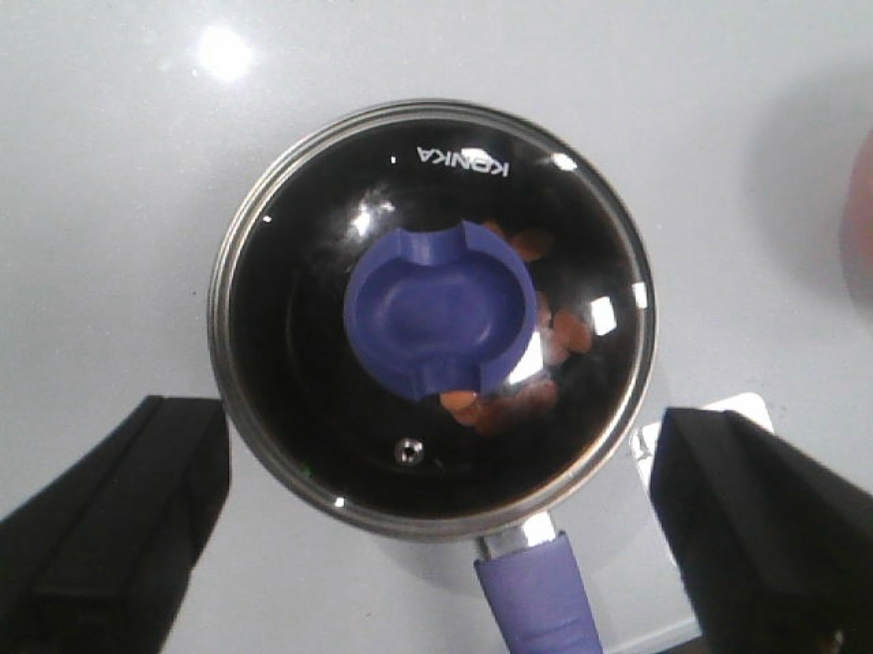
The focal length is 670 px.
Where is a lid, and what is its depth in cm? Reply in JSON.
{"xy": [430, 314], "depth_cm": 21.3}
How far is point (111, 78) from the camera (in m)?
0.355
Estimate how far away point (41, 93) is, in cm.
35.4
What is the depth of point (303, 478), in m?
0.256
